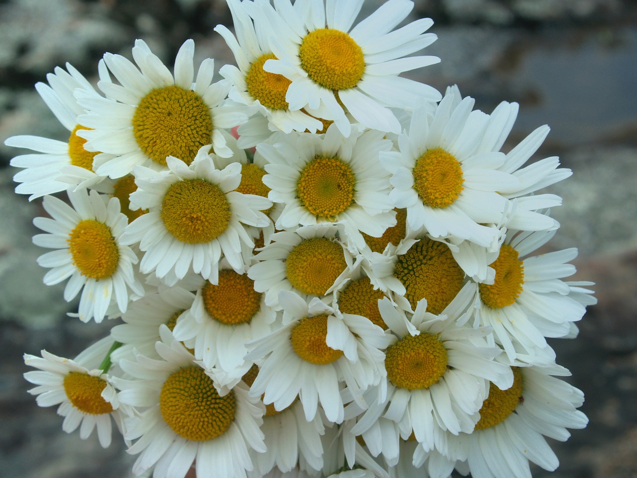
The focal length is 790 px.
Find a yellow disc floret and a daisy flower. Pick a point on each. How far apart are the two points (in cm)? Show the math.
Yellow disc floret: pixel (172, 124), depth ≈ 20.0 cm
Daisy flower: pixel (157, 112), depth ≈ 20.2 cm
Difference in the image plane ≈ 0.5 cm
Depth difference = 20.2 - 20.0 = 0.2 cm
Straight-line distance = √(difference in the image plane² + depth difference²) = √(0.5² + 0.2²) = 0.5 cm
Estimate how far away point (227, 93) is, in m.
0.200
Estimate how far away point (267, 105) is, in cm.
20.0
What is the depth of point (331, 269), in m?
0.201
